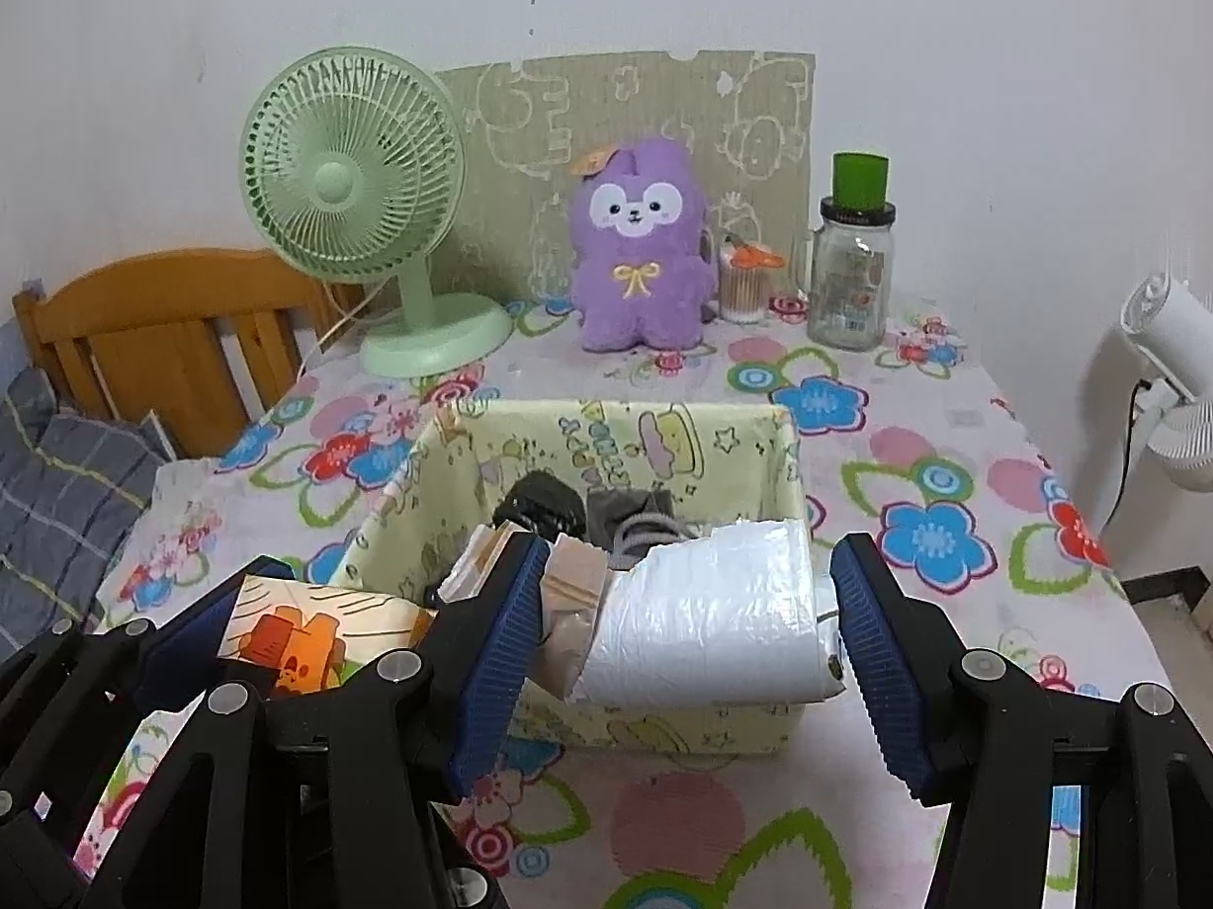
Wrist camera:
Would you mind estimating how wide the purple plush toy is?
1. 13 cm
2. 7 cm
=> 1
what depth is the green desk fan at
1. 42 cm
2. 132 cm
3. 236 cm
4. 74 cm
=> 1
